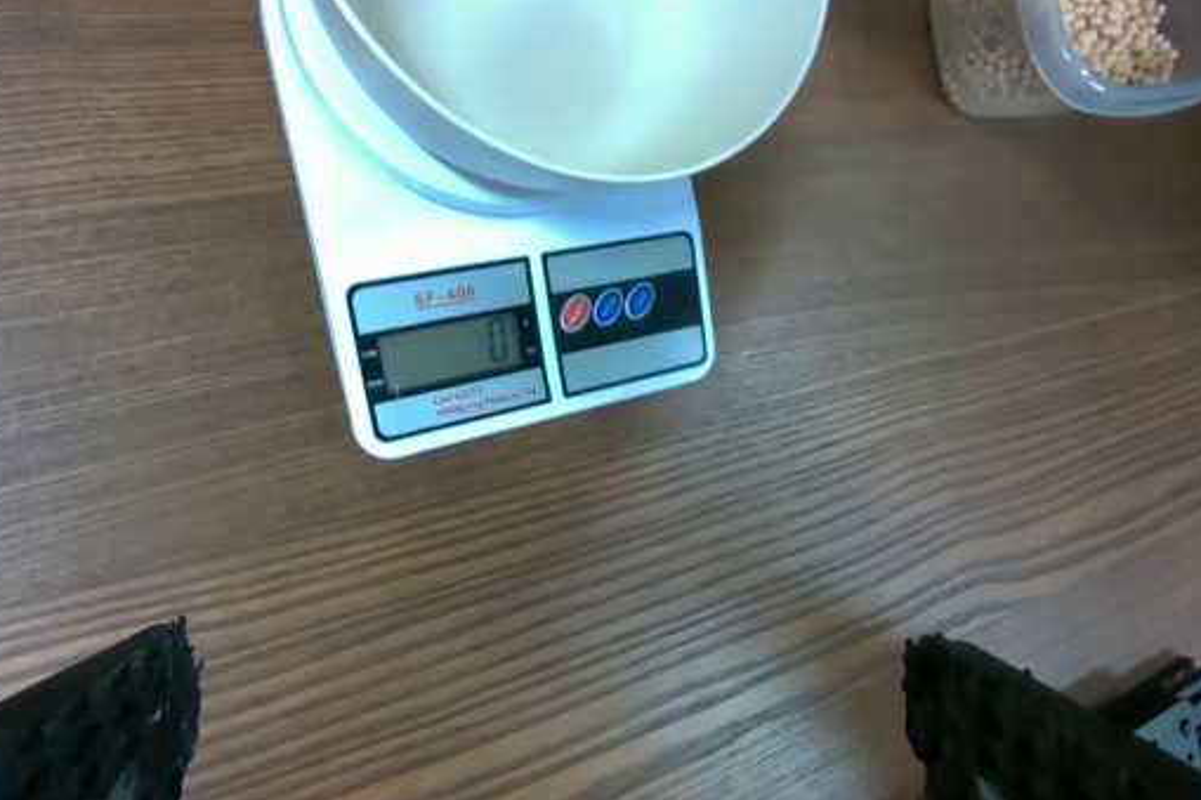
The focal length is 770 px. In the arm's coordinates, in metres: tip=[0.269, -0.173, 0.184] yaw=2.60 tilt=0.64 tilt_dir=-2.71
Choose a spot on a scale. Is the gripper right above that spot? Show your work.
Scale: at (517, 300)
Where the gripper would land: (356, 519)
Offset right in the picture ≈ 0.054 m
Offset up in the picture ≈ 0.081 m
Picture right, in the arm's axes = (cos(yaw), sin(yaw)) = (cos(2.60), sin(2.60)) = (-0.857, 0.516)
Picture up, in the arm's axes = (-sin(yaw), cos(yaw)) = (-0.516, -0.857)
Move = offset right · picture right + offset up · picture up = 0.054 · (-0.857, 0.516) + 0.081 · (-0.516, -0.857) = (-0.088, -0.042) m
New position = tip + move = (0.269, -0.173) + (-0.088, -0.042) = (0.181, -0.215) m
Length of the move = √((-0.088)² + (-0.042)²) = 0.098 m
Lined up (within 0.02 m)? 0.098 ≥ 0.02, so no
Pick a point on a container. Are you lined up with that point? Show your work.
Container: at (1018, 71)
Where the gripper would land: (356, 519)
Offset right in the picture ≈ 0.293 m
Offset up in the picture ≈ 0.206 m
Picture right, in the arm's axes = (cos(yaw), sin(yaw)) = (cos(2.60), sin(2.60)) = (-0.857, 0.516)
Picture up, in the arm's axes = (-sin(yaw), cos(yaw)) = (-0.516, -0.857)
Move = offset right · picture right + offset up · picture up = 0.293 · (-0.857, 0.516) + 0.206 · (-0.516, -0.857) = (-0.357, -0.025) m
New position = tip + move = (0.269, -0.173) + (-0.357, -0.025) = (-0.088, -0.198) m
Length of the move = √((-0.357)² + (-0.025)²) = 0.358 m
Lined up (within 0.02 m)? 0.358 ≥ 0.02, so no
